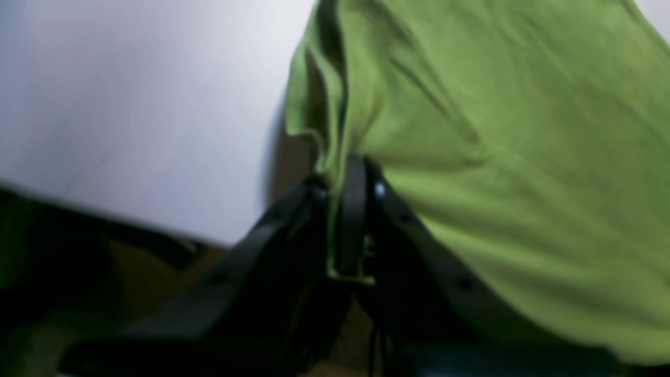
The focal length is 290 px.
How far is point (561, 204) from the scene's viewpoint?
0.623 feet

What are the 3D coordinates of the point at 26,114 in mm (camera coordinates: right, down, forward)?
(-169, -41, 149)

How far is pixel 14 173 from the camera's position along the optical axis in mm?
148

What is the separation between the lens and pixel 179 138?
6.41 inches

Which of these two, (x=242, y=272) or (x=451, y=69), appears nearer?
(x=242, y=272)

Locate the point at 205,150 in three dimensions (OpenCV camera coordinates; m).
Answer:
(-0.078, -0.024, 0.165)

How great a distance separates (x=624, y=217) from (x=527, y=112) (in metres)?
0.109

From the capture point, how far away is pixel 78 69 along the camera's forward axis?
0.154 metres

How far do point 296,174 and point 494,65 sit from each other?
0.147m

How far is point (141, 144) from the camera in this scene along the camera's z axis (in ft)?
0.522

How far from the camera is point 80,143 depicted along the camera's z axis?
0.505ft

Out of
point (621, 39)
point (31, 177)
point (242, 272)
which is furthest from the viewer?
point (621, 39)

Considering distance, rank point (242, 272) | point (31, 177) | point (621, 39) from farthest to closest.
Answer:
point (621, 39)
point (31, 177)
point (242, 272)

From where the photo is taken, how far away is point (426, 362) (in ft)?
0.126

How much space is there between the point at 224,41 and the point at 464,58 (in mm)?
147

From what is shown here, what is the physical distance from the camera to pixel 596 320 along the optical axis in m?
0.199

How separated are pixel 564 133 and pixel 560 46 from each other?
6.0 centimetres

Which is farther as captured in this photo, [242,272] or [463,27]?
[463,27]

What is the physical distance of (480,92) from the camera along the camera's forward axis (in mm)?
181

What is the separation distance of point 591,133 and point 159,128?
28.5 centimetres

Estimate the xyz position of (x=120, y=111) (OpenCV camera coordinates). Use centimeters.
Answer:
(-12.3, -4.5, 15.7)

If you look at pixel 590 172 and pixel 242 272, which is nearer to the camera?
pixel 242 272
